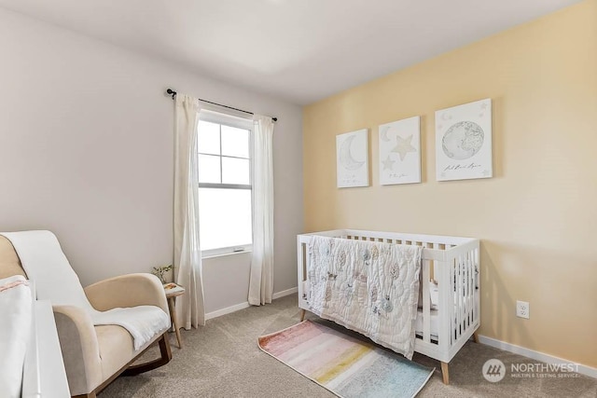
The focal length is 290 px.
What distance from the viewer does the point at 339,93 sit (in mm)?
3154

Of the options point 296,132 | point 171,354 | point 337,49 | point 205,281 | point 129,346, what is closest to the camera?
point 129,346

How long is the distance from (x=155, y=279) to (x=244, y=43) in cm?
180

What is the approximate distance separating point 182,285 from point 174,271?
14cm

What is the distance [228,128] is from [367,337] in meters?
2.33

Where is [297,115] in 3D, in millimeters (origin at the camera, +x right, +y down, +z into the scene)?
(-17, -1026, 3494)

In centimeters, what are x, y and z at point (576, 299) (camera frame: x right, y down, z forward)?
(175, 63, 179)

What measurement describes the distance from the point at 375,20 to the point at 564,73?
1255 mm

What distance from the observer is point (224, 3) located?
1734 millimetres

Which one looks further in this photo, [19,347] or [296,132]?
[296,132]

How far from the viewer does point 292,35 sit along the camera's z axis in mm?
2078

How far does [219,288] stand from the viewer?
278 centimetres

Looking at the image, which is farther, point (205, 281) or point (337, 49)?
point (205, 281)

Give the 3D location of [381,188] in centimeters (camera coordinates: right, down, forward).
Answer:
(81, -10, 280)

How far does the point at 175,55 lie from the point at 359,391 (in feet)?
8.91

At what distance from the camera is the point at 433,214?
2.43m

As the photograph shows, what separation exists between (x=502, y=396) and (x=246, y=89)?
3.11 m

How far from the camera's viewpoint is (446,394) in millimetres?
1590

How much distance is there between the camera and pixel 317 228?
11.2 feet

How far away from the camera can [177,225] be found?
2.46m

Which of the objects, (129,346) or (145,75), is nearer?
(129,346)

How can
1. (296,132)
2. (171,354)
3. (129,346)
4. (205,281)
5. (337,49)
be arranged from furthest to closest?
(296,132)
(205,281)
(337,49)
(171,354)
(129,346)

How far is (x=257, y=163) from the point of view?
3041mm
